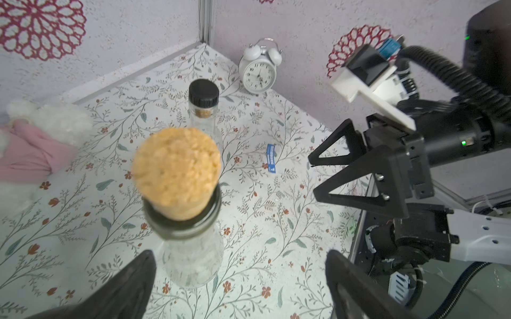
Prompt: How far is the bottle located at 203,90 displaced vertically from the end effector's aim, in the end effector frame?
Response: up: 2.6 in

Prompt: Please estimate the fingertips' distance from the plush toy located at 45,133.
Response: 15.2 in

Prompt: Report the distance the bottle located at 203,90 lies ahead of the fingertips along the gripper's heading.
Response: 4.5 in

Prompt: sideways move needed to align with the bottle located at 203,90?
Response: left: 1.5 in

Prompt: what's the forward distance to the blue label located at 270,150 from the fingertips along the gripper's pointing direction
Response: 14.4 in

Prompt: The gripper needs to line up with the blue label located at 270,150; what side-to-side move does that take?
Response: right: 2.8 in

